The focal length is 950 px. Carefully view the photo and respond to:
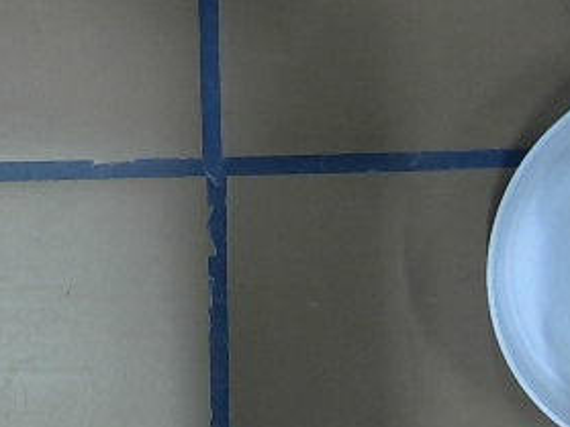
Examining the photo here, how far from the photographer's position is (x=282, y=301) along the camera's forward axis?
504mm

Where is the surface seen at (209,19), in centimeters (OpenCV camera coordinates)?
(-3.8, -9.9, 48.0)

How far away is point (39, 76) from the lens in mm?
472

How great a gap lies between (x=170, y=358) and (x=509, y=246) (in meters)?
0.18

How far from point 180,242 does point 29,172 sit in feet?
0.28

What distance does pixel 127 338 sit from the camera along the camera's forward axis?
0.49 metres

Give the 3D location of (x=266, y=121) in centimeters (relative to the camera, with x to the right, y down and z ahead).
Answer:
(-1.0, -4.8, 49.1)

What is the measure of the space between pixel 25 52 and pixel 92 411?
192mm

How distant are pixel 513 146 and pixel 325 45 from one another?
0.366 ft

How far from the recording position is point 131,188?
1.594 ft

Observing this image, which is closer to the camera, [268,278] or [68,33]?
[68,33]

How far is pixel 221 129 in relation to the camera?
0.49 m

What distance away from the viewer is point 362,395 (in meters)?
0.52

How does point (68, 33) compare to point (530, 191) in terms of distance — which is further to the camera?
point (530, 191)

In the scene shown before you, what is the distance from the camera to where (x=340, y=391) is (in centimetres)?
51.5

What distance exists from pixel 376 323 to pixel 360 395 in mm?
40

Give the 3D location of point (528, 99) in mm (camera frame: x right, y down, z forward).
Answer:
(124, -60, 509)

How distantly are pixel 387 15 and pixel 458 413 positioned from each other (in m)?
0.21

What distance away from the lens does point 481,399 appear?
0.53 m

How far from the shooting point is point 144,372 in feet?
1.64
